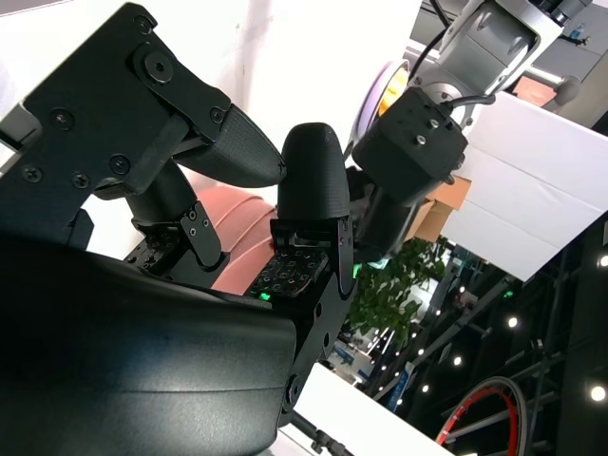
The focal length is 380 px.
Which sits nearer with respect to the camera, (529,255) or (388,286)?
(529,255)

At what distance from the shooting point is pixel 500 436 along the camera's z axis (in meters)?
3.82

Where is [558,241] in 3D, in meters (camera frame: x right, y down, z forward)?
(1.438, 0.063, 2.119)

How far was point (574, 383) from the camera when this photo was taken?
3109 millimetres

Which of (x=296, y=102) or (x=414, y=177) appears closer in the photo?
(x=414, y=177)

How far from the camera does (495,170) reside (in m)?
2.03

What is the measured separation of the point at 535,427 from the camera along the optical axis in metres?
3.34

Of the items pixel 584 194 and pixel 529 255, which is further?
pixel 529 255

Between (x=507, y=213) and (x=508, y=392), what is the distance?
2.61 m

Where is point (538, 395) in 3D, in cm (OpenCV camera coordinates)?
(213.5, 152.2, 341.3)

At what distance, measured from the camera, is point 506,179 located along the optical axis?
2.03 m

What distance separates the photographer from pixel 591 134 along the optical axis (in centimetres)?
170.3

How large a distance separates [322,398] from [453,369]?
12.518 feet

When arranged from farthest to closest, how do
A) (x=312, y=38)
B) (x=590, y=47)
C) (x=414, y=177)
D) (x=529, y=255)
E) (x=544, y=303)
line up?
1. (x=544, y=303)
2. (x=590, y=47)
3. (x=529, y=255)
4. (x=312, y=38)
5. (x=414, y=177)

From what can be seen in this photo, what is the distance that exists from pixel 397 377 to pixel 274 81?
5.46 meters

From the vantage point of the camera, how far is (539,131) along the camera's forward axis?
71.12 inches

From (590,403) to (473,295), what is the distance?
7.428 feet

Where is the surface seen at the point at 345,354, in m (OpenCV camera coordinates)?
(0.552, 1.768, 5.332)

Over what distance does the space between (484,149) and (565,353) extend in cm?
261.6

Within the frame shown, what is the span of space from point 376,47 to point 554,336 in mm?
4015

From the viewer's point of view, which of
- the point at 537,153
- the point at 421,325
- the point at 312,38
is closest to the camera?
the point at 312,38

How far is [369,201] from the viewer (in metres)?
0.32

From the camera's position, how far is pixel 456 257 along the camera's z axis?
16.428 feet
